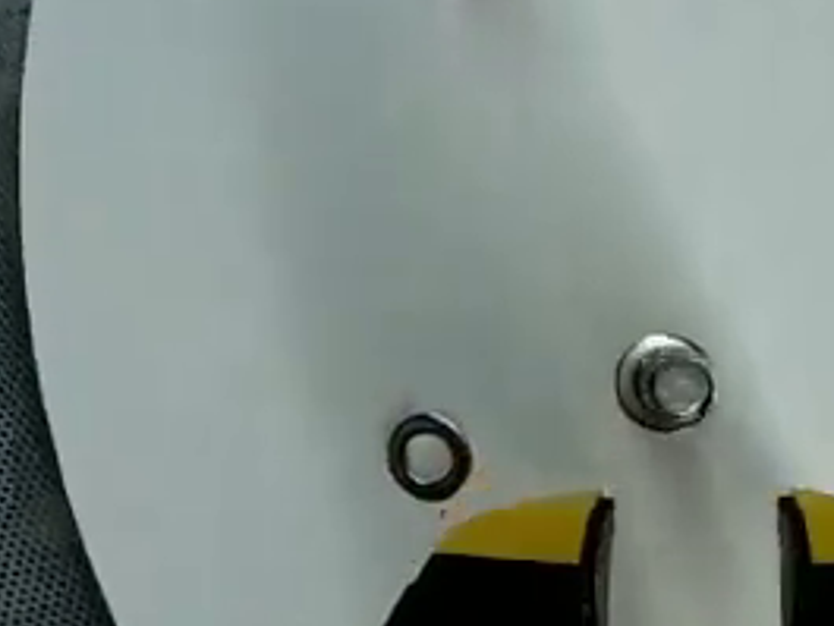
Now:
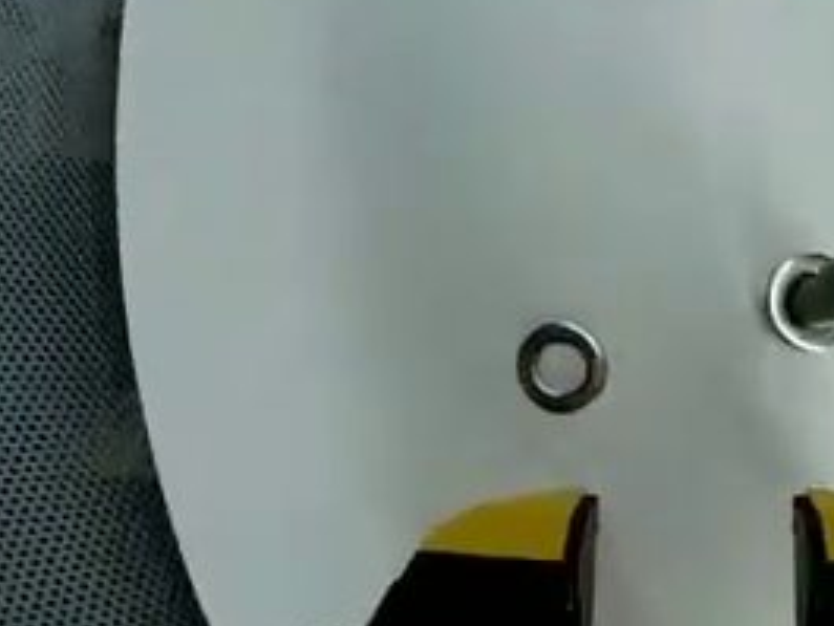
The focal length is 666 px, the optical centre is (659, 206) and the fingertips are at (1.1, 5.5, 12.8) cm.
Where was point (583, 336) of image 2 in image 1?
[445, 424]
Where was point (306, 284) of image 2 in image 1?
[199, 374]
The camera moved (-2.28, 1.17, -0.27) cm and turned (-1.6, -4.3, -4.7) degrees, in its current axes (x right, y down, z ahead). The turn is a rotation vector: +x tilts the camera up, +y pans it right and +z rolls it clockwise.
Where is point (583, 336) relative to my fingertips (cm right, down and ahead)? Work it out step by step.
In image 1: (445, 424)
Lens distortion: too large to triangulate
Depth ≈ 14.2 cm
Right of the camera = (x - centre x) * depth / focal length = (583 - 659) * 14.2 / 666 = -1.6 cm
Down from the camera = (y - centre y) * depth / focal length = (336 - 206) * 14.2 / 666 = 2.8 cm
From the fingertips = (right, down, depth) - fingertips = (-1.6, 2.8, 14.2) - (1.1, 5.5, 12.8) = (-2.7, -2.7, 1.4) cm
Would closing now pinch that exact spot? no
